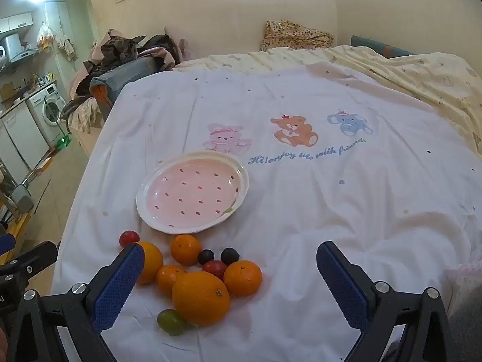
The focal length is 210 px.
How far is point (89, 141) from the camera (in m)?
0.862
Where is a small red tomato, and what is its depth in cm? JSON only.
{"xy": [129, 236], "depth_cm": 27.6}
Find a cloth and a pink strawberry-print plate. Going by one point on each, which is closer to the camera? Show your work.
Cloth: at (385, 182), depth ≈ 30.0 cm
Pink strawberry-print plate: at (194, 190), depth ≈ 38.0 cm
Compare the depths: 30.0 < 38.0
Closer: cloth
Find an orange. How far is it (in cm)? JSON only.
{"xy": [200, 296], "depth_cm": 18.2}
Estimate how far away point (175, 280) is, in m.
0.203
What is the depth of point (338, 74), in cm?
71.1
